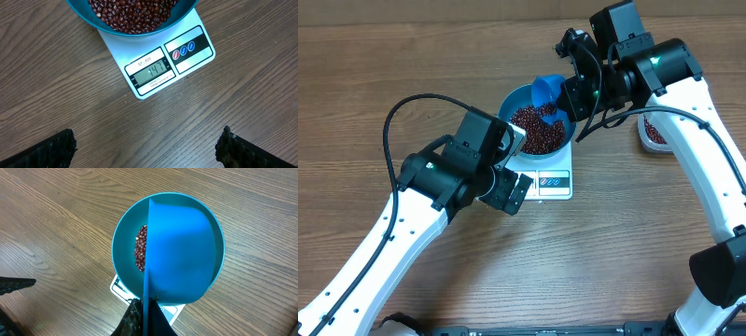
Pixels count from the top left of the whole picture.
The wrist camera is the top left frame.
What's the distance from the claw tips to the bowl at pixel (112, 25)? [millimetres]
around 167 millimetres
